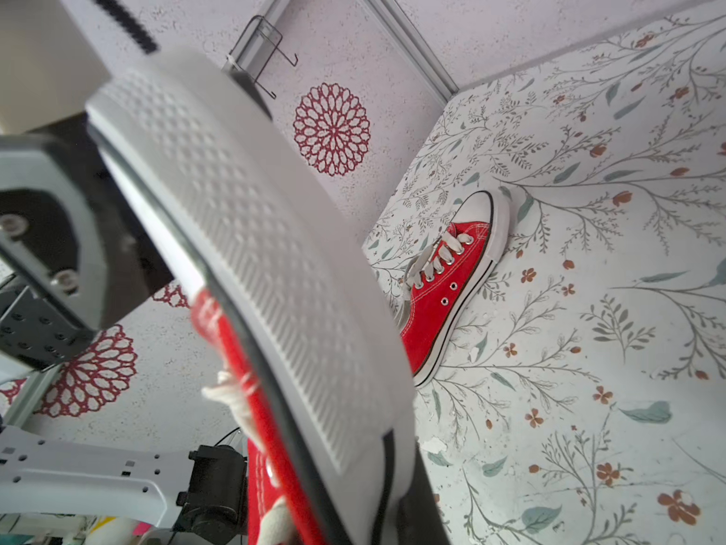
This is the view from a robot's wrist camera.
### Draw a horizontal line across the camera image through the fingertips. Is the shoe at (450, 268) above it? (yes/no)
yes

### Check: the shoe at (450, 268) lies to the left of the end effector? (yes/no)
no

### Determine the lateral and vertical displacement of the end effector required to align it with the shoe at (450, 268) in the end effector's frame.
right by 9.3 centimeters / down by 6.7 centimeters

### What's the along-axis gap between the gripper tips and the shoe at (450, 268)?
26.5 centimeters

